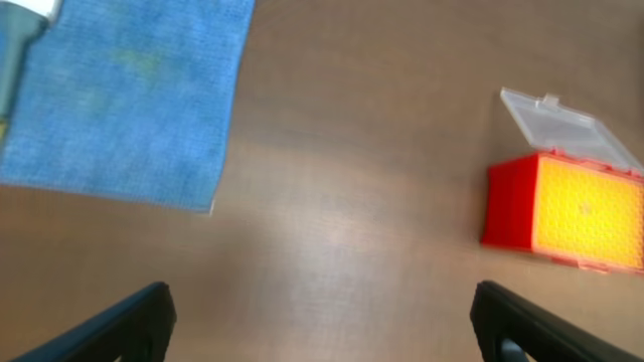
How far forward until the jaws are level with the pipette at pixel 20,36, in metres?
0.186 metres along the approach axis.
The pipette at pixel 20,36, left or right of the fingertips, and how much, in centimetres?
23.7 centimetres to the left.
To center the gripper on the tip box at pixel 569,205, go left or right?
Right, no doubt.
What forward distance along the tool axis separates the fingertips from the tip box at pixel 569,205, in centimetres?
About 17.9 centimetres, forward only.
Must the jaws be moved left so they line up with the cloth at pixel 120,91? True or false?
true
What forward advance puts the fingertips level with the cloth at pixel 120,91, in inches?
7.2 inches ahead.
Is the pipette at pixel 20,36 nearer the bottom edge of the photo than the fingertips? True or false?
False.
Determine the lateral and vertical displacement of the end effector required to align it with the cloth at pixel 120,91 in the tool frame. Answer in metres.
In the gripper's frame, pointing the fingers straight at the cloth at pixel 120,91 calls for a shift of 0.168 metres to the left and 0.024 metres up.
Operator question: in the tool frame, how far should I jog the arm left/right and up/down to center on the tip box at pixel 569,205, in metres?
It's 0.204 metres to the right and 0.065 metres down.
